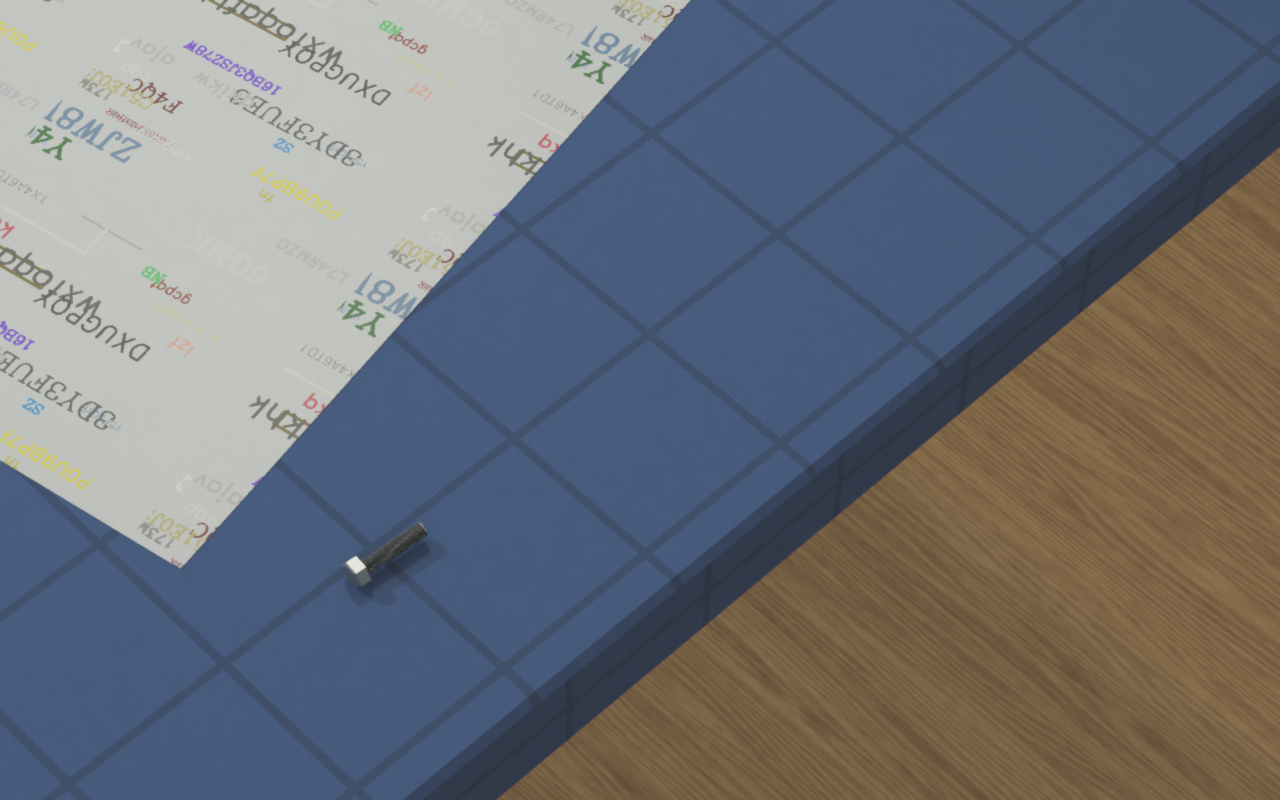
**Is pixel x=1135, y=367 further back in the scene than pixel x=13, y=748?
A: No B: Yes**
B

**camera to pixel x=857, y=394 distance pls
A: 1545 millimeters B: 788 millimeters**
B

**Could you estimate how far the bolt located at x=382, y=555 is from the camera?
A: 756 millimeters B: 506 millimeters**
A

